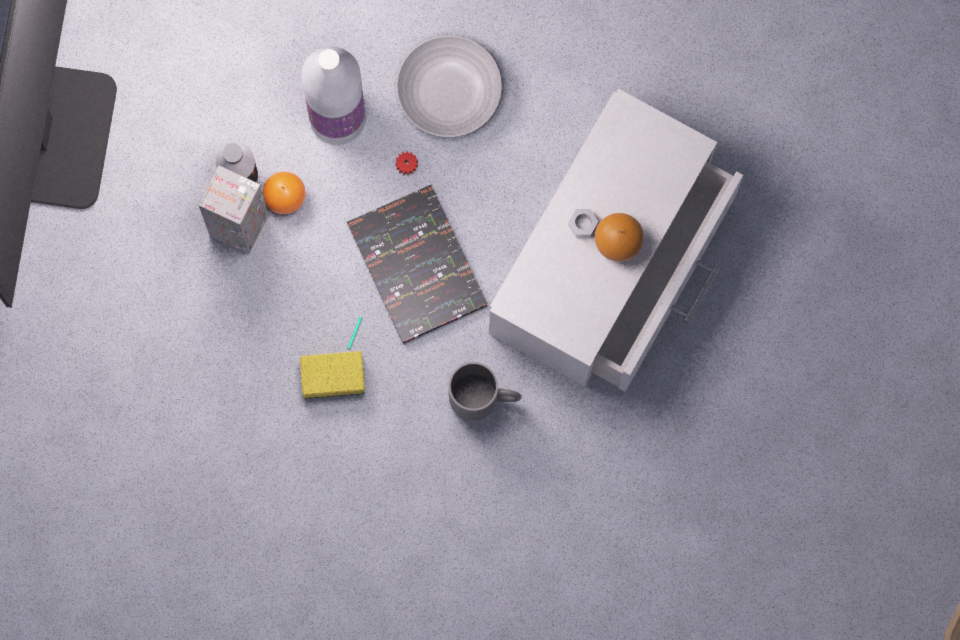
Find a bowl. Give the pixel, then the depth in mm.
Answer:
[448,86], 4516 mm

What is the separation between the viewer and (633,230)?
13.907 feet

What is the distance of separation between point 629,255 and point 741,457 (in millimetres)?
386

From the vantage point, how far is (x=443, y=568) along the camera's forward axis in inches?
171.84

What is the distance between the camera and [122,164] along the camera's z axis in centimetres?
449.1

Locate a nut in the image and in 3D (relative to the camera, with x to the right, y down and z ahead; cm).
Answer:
[578, 231], at (14.6, -13.1, 428.2)

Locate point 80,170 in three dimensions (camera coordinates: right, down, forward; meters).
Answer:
(-0.620, -0.232, 4.478)

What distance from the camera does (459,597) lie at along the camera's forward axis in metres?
4.36

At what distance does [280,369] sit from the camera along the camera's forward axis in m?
4.43

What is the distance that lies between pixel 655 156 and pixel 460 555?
26.38 inches

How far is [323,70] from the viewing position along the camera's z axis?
13.831 ft

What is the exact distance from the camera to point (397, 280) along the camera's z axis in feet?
14.57

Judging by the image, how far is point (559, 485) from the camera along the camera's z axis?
4392 mm

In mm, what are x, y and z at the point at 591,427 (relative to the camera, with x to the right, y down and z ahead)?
(170, 164, 4411)

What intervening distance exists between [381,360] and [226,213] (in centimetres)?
34.9

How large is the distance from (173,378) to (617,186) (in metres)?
0.74
